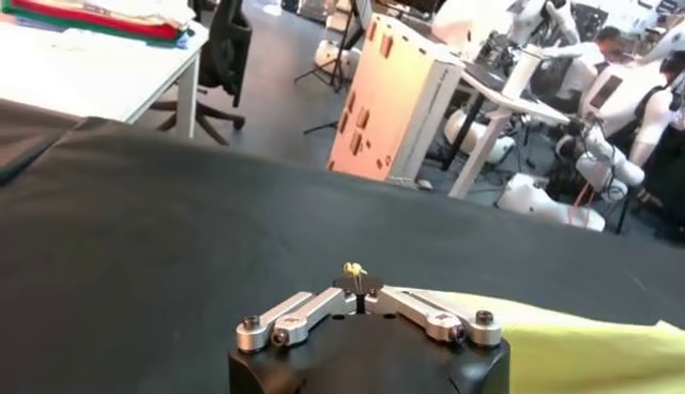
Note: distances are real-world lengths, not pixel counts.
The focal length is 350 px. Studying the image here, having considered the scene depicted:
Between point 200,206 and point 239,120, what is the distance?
189.1cm

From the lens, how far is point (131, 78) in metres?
0.573

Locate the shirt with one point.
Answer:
(583, 345)

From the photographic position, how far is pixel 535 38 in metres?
2.668

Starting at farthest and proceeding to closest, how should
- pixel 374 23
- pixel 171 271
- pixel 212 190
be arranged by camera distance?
1. pixel 374 23
2. pixel 212 190
3. pixel 171 271

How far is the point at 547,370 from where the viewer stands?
0.257 m

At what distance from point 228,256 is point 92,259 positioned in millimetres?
110

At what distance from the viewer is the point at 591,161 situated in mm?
1866

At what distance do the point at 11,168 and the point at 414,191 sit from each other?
481 mm

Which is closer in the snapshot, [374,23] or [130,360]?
[130,360]

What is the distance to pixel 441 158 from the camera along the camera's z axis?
2592mm

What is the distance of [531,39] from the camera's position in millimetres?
2654

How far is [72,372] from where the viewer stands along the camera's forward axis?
226 mm

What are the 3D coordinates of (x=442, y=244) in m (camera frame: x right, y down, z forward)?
(0.130, 0.061, 0.458)

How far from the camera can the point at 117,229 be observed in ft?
1.060

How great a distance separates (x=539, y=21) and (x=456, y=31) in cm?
74.8

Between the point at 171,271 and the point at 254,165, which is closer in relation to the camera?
the point at 171,271

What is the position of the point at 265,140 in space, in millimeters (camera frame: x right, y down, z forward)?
(-486, -359, 2206)
